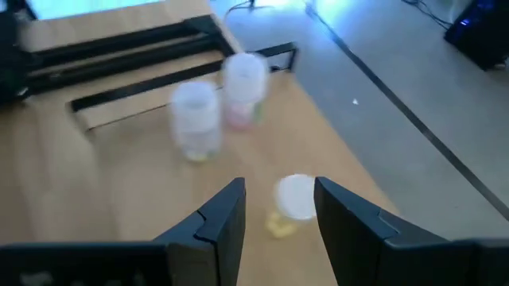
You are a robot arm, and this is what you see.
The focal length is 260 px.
camera-to-white cap seen at column 296, row 185 distance (inches) = 5.7
the white cap seen at column 296, row 185 lateral displacement relative to the gripper (inches) = 0.4 to the right
